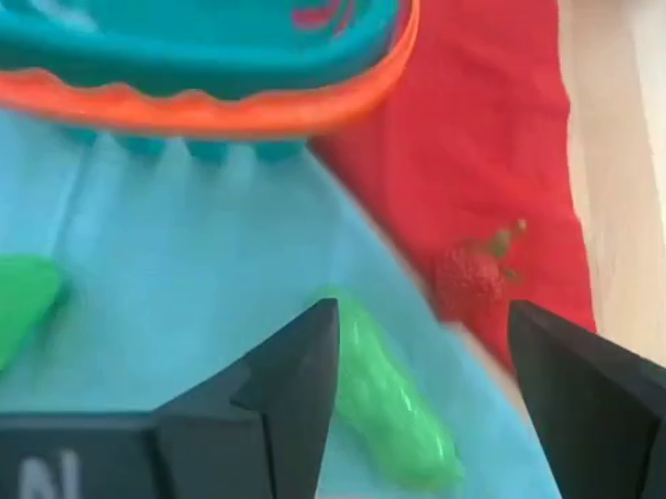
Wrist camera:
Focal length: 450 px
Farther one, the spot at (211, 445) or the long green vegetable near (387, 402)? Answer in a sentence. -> The long green vegetable near (387, 402) sits farther back.
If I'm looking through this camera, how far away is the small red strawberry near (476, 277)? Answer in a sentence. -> The camera is 19 cm from the small red strawberry near (476, 277).
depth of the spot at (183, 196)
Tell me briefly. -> Roughly 20 cm.
